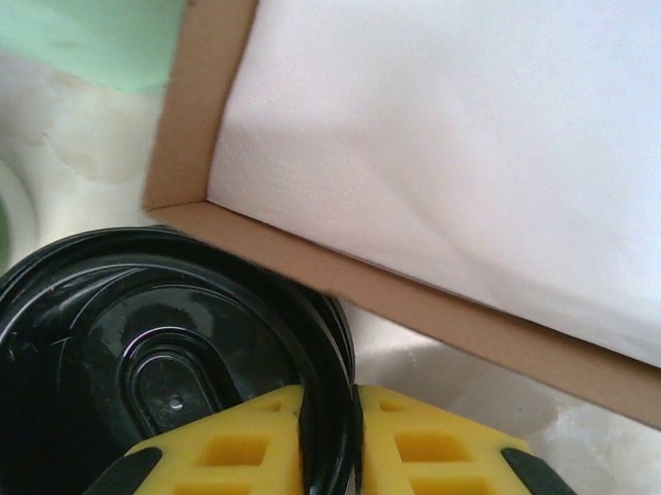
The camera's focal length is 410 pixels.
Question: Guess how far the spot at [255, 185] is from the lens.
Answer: 103 mm.

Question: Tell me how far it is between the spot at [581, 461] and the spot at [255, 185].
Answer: 145 mm.

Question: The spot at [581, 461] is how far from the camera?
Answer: 141 mm.

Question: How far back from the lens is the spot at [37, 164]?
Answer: 146 mm.

